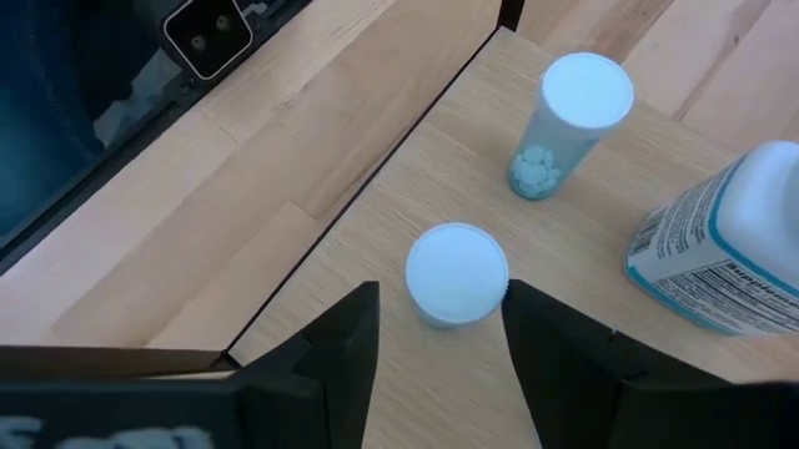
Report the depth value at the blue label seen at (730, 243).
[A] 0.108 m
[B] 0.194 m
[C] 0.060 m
A
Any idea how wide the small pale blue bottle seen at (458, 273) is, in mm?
25 mm
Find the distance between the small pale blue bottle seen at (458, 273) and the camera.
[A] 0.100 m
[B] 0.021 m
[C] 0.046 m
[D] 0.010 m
A
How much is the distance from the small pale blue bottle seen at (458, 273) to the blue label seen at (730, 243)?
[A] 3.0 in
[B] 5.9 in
A
